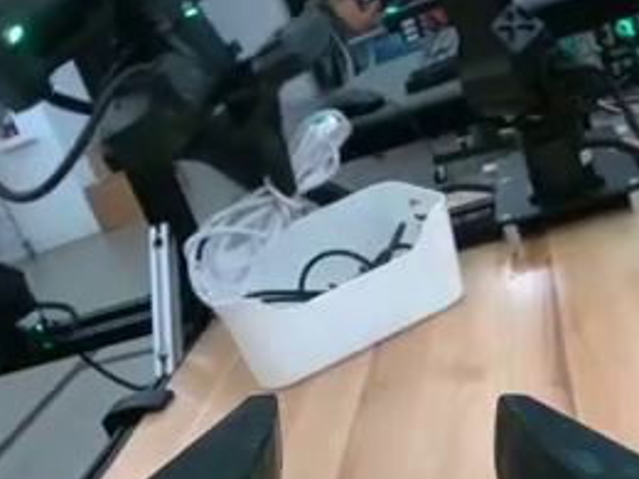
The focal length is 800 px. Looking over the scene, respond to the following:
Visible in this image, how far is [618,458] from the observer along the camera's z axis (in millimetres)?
82

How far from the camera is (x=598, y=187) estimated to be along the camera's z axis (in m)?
0.687

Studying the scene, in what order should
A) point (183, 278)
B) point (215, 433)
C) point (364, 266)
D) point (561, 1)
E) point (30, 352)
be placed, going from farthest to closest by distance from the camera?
point (561, 1) → point (30, 352) → point (183, 278) → point (364, 266) → point (215, 433)

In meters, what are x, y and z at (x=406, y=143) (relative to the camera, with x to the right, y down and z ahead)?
(0.128, -0.139, 1.188)

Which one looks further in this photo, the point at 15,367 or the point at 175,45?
the point at 15,367

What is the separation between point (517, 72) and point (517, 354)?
0.804ft

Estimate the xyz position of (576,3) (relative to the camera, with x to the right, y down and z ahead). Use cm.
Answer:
(32.9, -30.1, 103.8)

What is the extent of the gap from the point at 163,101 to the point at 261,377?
0.234m

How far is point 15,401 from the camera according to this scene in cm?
332.5

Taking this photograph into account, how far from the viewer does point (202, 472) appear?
0.078m

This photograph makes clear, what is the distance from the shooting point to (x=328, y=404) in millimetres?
545

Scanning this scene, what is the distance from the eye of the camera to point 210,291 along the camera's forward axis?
62.8cm

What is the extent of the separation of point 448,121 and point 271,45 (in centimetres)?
71.1

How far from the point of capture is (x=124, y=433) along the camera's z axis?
62.7cm

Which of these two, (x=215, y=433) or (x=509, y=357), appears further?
(x=509, y=357)

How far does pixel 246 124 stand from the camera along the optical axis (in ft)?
1.675

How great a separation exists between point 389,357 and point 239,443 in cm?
50.1

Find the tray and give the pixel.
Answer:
[328,281]
